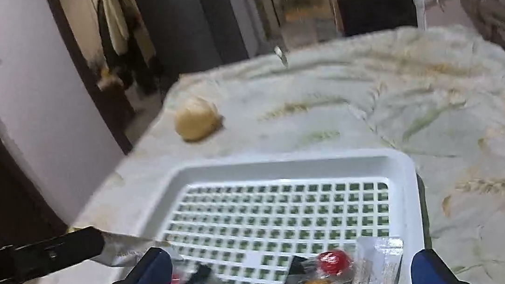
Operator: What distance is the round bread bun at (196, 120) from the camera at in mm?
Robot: 481
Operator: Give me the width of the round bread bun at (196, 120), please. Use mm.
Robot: 86
